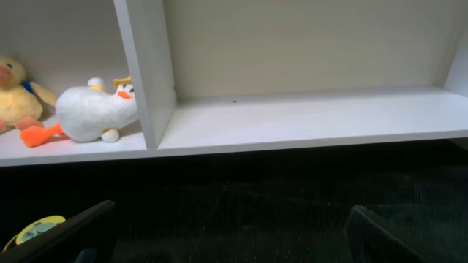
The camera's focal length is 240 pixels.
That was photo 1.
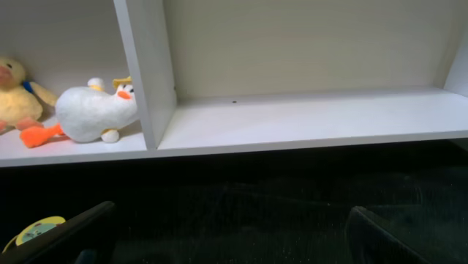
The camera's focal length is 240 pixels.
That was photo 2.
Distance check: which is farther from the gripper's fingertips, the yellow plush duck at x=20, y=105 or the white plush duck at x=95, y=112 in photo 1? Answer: The yellow plush duck.
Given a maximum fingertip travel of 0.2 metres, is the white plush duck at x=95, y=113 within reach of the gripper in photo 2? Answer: Nope.
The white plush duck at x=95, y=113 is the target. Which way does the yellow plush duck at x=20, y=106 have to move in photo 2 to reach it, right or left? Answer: Right.
